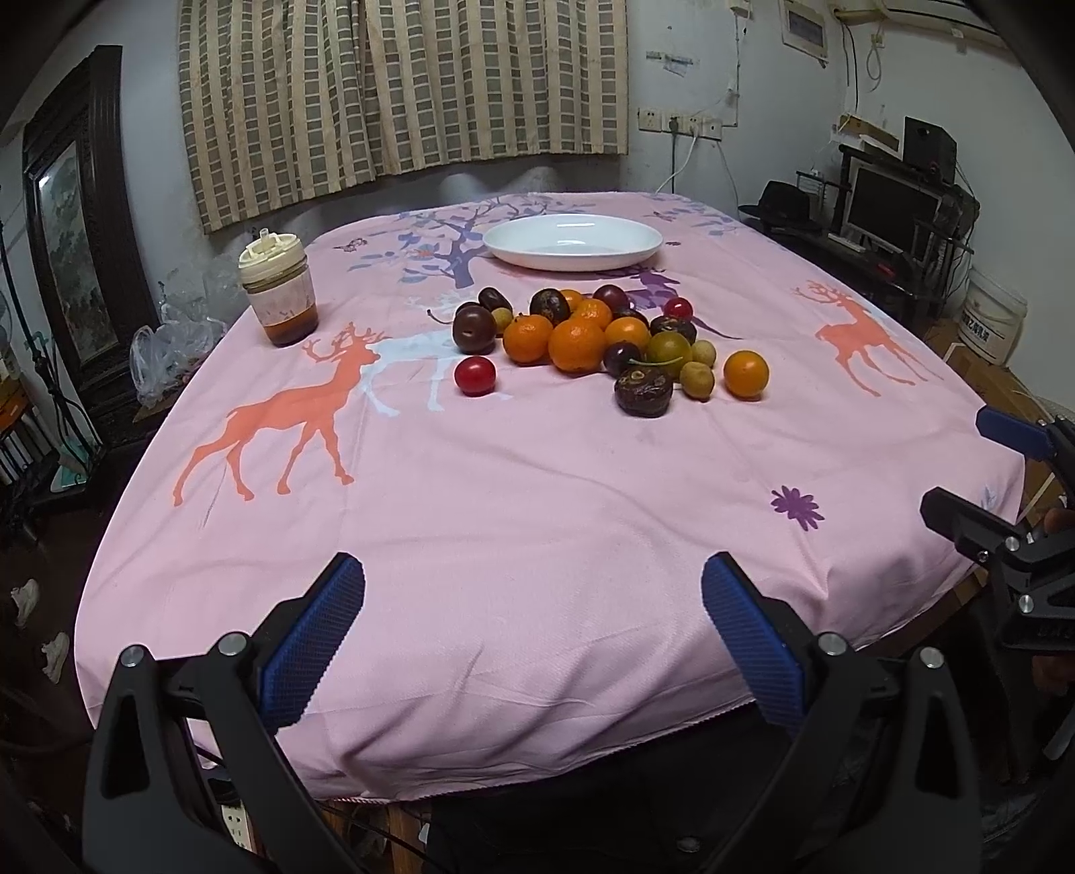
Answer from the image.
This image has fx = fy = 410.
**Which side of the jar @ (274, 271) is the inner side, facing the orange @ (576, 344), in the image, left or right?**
right

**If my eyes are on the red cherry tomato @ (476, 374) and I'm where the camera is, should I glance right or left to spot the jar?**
left

